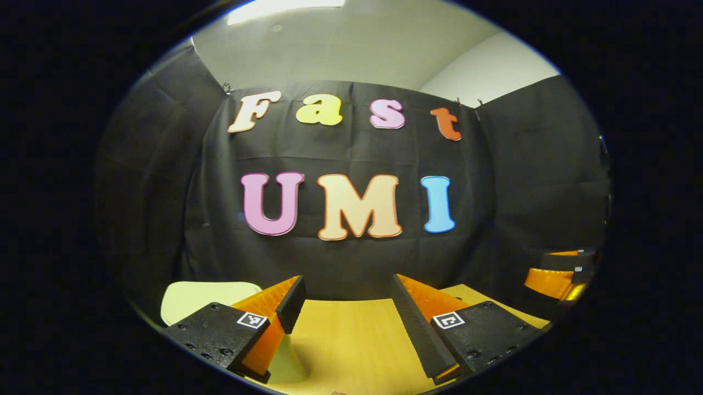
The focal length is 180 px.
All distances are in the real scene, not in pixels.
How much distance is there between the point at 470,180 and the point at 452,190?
130mm

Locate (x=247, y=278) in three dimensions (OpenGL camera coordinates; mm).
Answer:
(-451, -395, -588)

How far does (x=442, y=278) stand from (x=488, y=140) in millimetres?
904

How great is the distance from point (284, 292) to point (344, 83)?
952 millimetres

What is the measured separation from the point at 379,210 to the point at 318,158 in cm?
33.1

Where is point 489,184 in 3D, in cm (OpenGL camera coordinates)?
(70.2, 8.3, -67.9)

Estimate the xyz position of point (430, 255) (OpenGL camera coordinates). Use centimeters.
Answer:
(33.5, -27.3, -64.2)

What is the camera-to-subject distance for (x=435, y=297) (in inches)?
3.58

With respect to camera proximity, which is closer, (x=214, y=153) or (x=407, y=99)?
(x=214, y=153)

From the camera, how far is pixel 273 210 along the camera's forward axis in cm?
63.2

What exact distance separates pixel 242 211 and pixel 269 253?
0.735 feet

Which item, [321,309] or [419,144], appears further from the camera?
[419,144]

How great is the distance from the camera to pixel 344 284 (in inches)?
24.48

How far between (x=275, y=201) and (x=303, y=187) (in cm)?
12.9

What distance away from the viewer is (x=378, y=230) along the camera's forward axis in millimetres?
650

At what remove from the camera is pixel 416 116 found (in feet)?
2.385

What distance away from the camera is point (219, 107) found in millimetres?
582

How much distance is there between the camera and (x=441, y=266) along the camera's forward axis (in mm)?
632

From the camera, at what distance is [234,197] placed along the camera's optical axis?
0.614 meters

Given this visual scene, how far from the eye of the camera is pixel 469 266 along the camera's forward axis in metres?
0.631
